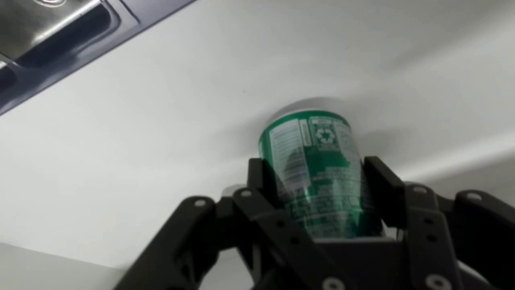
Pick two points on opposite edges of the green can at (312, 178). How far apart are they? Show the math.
Real span ≈ 4.4 cm
Endpoints: (277, 189), (361, 165)
Span in pixels = √((361 − 277)² + (189 − 165)²) = 87 px
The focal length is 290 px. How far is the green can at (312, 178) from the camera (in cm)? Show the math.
Depth = focal length × real span / span in pixels = 290 × 4.4 / 87 = 14.7 cm
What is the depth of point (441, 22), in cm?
14.0
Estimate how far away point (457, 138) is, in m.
0.21
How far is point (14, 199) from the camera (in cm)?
22.9
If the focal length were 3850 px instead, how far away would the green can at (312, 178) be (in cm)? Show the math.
Depth = focal length × real span / span in pixels = 3850 × 4.4 / 87 = 194.7 cm
